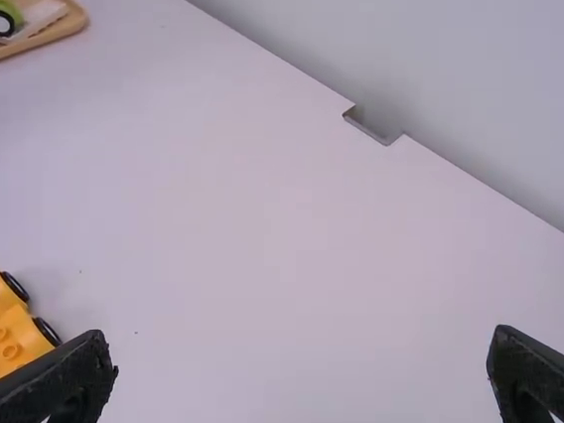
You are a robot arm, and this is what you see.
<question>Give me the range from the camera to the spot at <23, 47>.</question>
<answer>46.1 cm</answer>
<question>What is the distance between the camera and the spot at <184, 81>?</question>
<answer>44.8 cm</answer>
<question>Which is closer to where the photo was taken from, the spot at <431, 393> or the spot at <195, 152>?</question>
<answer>The spot at <431, 393></answer>
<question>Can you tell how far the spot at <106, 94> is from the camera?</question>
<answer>42.8 cm</answer>
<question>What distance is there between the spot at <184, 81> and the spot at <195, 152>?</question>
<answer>11.5 cm</answer>
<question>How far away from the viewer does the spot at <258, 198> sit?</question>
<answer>35.2 cm</answer>
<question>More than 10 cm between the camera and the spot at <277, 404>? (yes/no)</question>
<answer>Yes</answer>
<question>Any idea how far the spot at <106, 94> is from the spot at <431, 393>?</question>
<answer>42.0 cm</answer>
